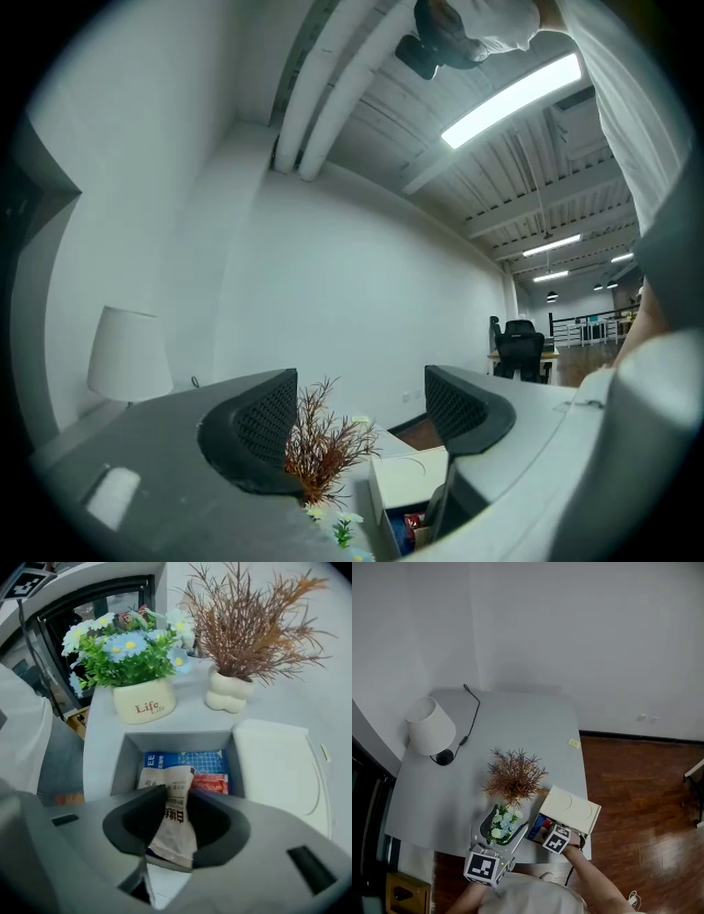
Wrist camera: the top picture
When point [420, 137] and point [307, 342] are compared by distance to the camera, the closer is point [307, 342].
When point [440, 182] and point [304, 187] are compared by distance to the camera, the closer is point [304, 187].
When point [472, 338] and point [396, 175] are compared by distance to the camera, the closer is point [396, 175].
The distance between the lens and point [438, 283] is 1.92 m.
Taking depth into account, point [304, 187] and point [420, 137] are 1.26 m apart.
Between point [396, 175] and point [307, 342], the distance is 2.04 m.
